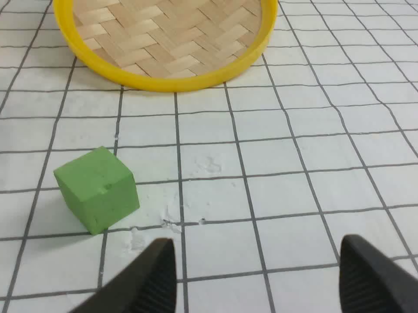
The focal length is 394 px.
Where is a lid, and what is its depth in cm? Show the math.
Pixel: (163, 39)
Endpoints: (69, 45), (266, 45)
Apparent span = 266 - 69 = 197 px
True span ~ 17.8 cm
Depth = focal length * true span / apparent span = 394 * 17.8 / 197 = 35.6 cm
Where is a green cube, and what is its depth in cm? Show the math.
Pixel: (97, 187)
Endpoints: (81, 155), (117, 221)
Apparent span = sqrt((117 - 81)**2 + (221 - 155)**2) = 75 px
True span ~ 4.6 cm
Depth = focal length * true span / apparent span = 394 * 4.6 / 75 = 24.2 cm
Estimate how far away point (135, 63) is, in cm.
37.2
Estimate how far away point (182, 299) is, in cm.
21.7
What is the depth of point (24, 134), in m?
0.31
